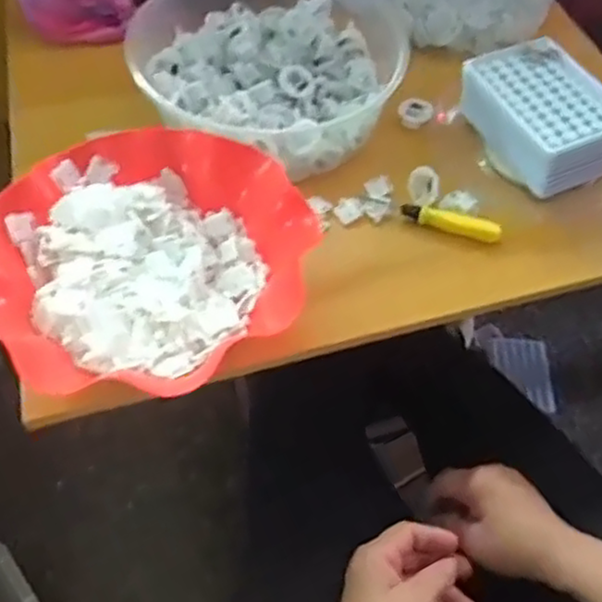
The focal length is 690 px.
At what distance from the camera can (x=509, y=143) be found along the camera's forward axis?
0.576 meters

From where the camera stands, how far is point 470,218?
55.6 cm

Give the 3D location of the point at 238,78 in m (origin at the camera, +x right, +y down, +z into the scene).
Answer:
(-0.055, -0.202, 0.626)

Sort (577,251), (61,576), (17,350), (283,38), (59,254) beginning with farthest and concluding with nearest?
(61,576), (283,38), (577,251), (59,254), (17,350)

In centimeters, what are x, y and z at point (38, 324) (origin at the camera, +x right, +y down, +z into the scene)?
(-17.4, 1.4, 48.9)

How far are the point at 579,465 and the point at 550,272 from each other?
0.654ft

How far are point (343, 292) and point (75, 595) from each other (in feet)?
2.207

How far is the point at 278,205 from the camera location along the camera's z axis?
0.540 metres

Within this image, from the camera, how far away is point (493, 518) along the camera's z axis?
513 mm

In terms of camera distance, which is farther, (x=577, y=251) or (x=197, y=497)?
(x=197, y=497)

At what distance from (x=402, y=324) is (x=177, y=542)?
60.9 centimetres

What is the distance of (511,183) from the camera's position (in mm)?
595

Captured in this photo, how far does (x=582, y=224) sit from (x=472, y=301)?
13.5 centimetres

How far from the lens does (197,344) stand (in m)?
0.494

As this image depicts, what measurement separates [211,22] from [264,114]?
0.124m

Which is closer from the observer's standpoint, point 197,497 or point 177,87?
point 177,87

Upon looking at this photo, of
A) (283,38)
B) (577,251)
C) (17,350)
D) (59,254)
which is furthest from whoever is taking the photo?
(283,38)

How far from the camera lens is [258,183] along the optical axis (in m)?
0.546

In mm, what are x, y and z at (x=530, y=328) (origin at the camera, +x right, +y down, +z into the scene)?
(414, 48, 1212)

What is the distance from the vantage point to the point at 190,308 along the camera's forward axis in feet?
1.663

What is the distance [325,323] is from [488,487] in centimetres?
17.5

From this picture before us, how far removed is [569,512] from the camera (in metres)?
0.636

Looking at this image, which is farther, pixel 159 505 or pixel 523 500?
pixel 159 505
